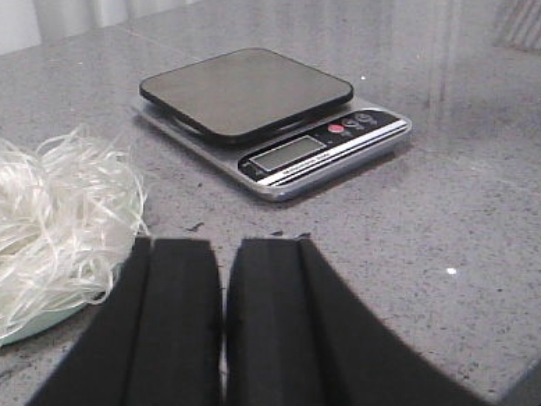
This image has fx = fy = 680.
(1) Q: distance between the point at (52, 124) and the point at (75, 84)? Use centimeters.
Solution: Straight line: 9.3 centimeters.
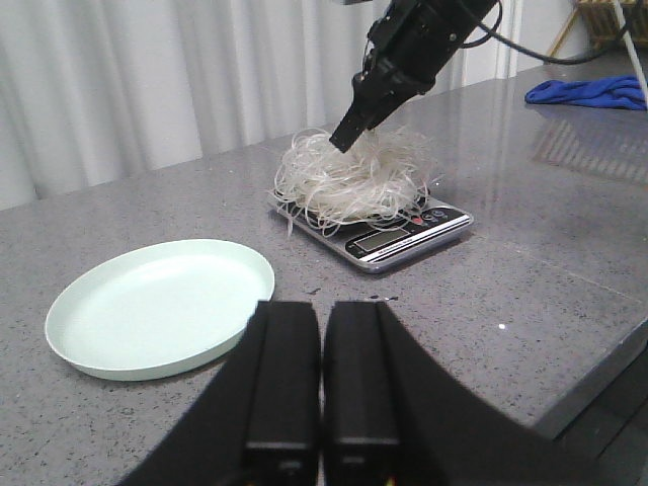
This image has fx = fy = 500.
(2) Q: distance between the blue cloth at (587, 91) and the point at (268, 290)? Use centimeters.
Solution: Straight line: 79.6 centimeters.
